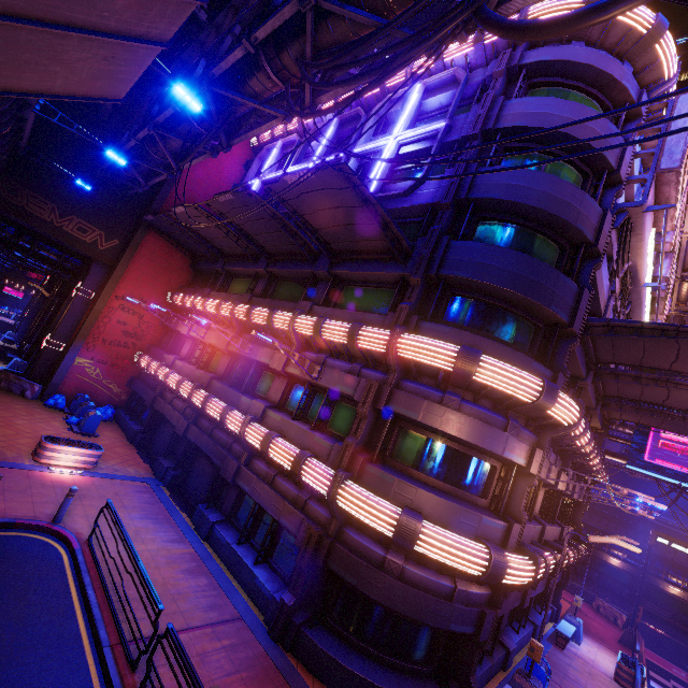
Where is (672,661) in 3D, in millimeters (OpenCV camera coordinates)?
(21734, 21023, 22766)

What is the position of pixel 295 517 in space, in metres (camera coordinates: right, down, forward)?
(-1.56, 5.53, 10.96)

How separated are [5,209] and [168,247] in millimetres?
8300

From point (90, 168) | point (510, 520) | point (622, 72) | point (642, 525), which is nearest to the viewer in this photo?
point (510, 520)

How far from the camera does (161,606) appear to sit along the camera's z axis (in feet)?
23.9

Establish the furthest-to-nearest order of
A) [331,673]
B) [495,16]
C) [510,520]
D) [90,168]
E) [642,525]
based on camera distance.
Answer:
[642,525] → [90,168] → [510,520] → [331,673] → [495,16]

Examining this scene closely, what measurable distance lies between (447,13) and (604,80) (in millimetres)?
10687

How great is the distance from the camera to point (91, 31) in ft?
16.3

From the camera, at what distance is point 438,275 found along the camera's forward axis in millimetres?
11383

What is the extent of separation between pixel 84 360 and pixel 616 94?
29.7 m

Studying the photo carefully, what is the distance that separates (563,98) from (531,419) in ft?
38.6

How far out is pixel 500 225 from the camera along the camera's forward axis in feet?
38.8

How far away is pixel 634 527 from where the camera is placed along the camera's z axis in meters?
39.8

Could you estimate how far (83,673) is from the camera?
268 inches

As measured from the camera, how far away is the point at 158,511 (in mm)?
13727

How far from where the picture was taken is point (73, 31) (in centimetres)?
484

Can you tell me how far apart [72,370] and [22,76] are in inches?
796

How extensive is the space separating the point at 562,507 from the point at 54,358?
1275 inches

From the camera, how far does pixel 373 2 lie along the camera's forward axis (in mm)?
6898

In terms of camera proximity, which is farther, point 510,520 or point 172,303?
point 172,303

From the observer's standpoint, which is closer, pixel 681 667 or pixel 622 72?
pixel 622 72

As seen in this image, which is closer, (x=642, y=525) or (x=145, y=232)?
(x=145, y=232)

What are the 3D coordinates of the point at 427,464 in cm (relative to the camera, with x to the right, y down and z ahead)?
(248, 360, 1024)
